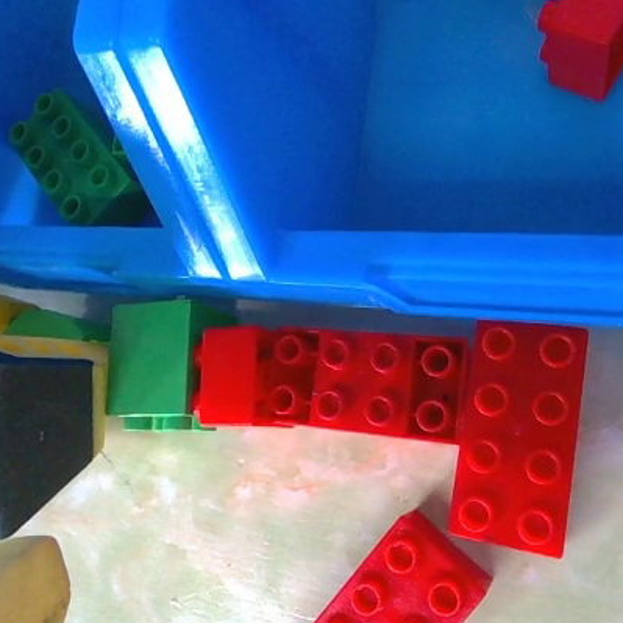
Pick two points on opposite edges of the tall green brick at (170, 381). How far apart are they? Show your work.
Actual span ≈ 4.4 cm
Edges: (169, 429), (173, 300)
Apparent span = √((173 − 169)² + (429 − 300)²) = 129 px
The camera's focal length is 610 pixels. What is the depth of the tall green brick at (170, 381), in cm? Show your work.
Distance = focal length × actual span / apparent span = 610 × 4.4 / 129 = 20.8 cm
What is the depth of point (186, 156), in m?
0.139
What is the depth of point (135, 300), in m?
0.243
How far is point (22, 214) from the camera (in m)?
0.266
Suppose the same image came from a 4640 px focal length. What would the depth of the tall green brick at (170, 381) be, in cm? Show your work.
Distance = focal length × actual span / apparent span = 4640 × 4.4 / 129 = 158.3 cm
